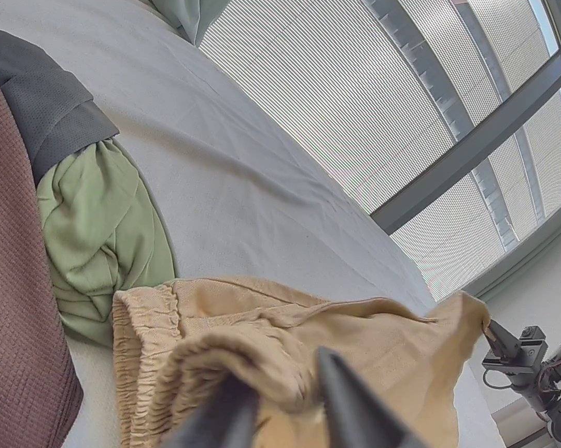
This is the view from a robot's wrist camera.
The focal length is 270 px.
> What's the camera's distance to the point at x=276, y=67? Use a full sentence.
In camera coordinates, the point at x=276, y=67 has a depth of 98.4 centimetres.
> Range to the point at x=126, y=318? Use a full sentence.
From the look of it, the point at x=126, y=318 is 11.6 centimetres from the camera.
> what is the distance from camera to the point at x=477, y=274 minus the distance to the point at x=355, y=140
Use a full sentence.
From the camera, the point at x=477, y=274 is more distant than the point at x=355, y=140 by 50.2 centimetres.
